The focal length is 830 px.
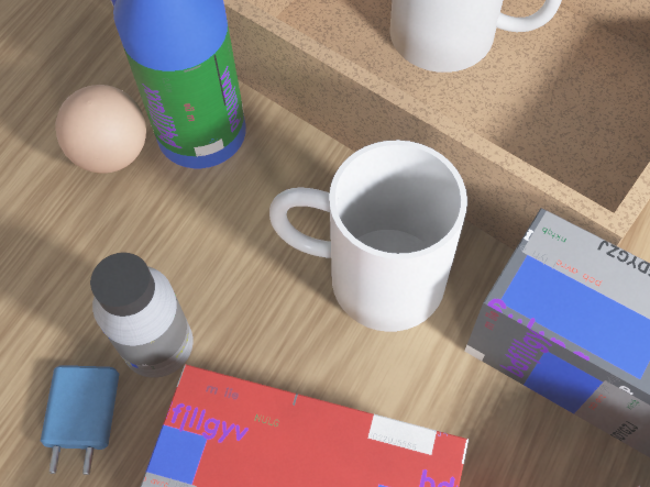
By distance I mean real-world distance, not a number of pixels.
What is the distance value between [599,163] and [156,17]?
0.979 feet

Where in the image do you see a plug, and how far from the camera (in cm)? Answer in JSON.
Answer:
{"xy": [79, 411], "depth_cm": 46.6}

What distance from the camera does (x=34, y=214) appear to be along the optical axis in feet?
1.773

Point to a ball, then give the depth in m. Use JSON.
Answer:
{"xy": [100, 129], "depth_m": 0.508}

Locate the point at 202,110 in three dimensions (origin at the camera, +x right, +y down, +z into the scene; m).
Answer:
(-0.074, -0.080, 0.500)

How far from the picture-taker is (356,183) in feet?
1.513

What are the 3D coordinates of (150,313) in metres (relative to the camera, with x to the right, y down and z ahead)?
(-0.090, 0.036, 0.426)

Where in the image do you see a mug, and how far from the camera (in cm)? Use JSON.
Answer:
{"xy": [387, 218], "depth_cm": 51.2}

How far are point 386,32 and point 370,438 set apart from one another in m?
0.313

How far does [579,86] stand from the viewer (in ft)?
1.886

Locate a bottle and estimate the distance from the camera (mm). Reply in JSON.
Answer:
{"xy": [140, 314], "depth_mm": 423}

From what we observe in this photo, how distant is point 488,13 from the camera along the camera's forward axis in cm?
54.3

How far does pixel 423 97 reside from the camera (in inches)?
22.57

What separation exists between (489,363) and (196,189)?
0.219m

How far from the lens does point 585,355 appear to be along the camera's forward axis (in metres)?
0.411

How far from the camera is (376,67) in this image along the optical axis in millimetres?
586

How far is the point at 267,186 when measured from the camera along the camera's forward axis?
1.794 ft
